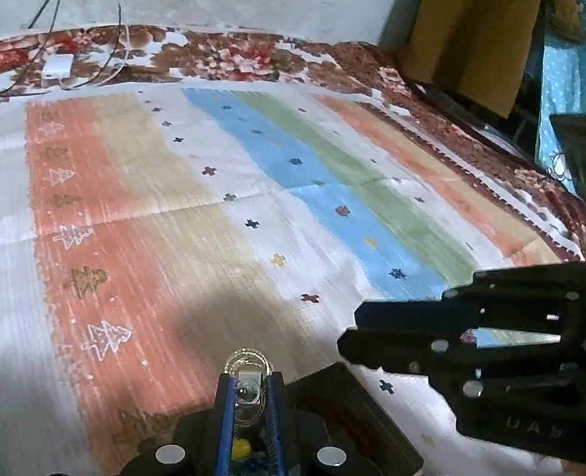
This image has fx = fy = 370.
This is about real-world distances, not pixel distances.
the point at (75, 436) → the point at (34, 364) length - 6.9 centimetres
the point at (114, 421) → the point at (406, 250) length - 40.3 centimetres
the point at (435, 77) → the point at (291, 241) length - 115.0 centimetres
lens-to-point at (383, 391) distance - 28.0 centimetres
